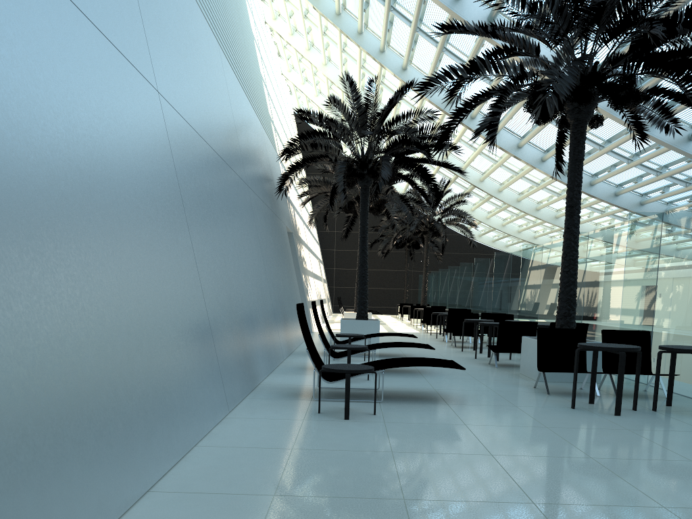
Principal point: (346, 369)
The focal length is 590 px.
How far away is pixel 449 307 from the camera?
26057 mm

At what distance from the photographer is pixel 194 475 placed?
4092 millimetres

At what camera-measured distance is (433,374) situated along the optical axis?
9.76 meters

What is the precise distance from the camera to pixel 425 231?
2759 centimetres

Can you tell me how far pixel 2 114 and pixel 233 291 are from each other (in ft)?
15.7

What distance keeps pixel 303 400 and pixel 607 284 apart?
678cm

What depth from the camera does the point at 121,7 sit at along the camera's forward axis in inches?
202

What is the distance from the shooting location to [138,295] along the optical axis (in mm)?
4215

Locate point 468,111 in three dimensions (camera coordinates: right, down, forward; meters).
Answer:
(2.06, -4.33, 9.92)

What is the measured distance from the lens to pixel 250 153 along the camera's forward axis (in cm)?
1205

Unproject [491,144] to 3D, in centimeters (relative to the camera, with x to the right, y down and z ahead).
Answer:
(208, -320, 841)

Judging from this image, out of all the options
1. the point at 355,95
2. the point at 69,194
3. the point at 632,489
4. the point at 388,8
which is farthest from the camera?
the point at 388,8

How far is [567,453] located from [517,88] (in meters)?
6.17

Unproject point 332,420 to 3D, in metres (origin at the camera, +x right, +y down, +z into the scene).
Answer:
(-0.14, 0.52, 5.99)

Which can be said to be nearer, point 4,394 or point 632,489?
point 4,394

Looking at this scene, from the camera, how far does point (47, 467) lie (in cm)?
267

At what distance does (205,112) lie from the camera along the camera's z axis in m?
8.04

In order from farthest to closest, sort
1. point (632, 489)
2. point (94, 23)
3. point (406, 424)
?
1. point (406, 424)
2. point (94, 23)
3. point (632, 489)

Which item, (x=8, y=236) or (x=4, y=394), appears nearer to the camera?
(x=4, y=394)

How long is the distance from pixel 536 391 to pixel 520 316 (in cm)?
693

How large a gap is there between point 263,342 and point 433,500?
5953 millimetres

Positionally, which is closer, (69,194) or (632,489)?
(69,194)

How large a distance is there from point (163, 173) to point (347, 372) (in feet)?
8.46
